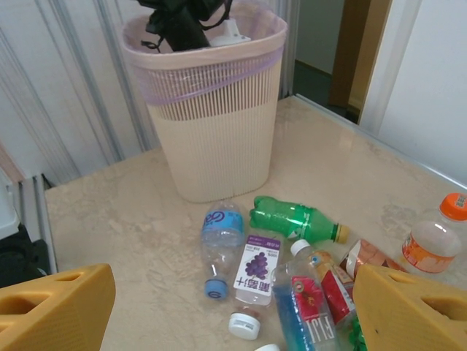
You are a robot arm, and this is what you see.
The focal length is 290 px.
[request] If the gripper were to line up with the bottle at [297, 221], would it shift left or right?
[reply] right
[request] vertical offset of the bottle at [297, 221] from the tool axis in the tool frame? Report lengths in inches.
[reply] down by 8.0 in
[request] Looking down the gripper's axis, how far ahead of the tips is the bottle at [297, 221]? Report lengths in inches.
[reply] 12.2 in
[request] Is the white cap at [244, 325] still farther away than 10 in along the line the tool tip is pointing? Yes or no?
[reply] no
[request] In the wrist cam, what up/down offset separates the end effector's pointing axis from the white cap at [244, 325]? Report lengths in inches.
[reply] down by 10.3 in
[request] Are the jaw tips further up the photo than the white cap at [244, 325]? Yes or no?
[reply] yes
